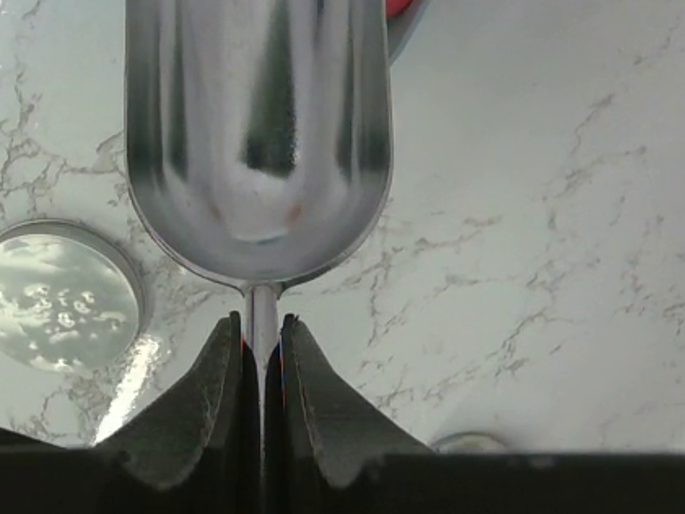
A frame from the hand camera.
Prompt: Compared with the surface at (106, 304), is the surface at (200, 228) farther from the camera?
(a) Yes
(b) No
Response: b

Prompt: Compared with the surface at (646, 104), is the surface at (163, 158) farther from the camera?
(a) Yes
(b) No
Response: b

Prompt: Compared with the surface at (36, 426), is the surface at (584, 158) farther from the camera?
(a) Yes
(b) No
Response: b

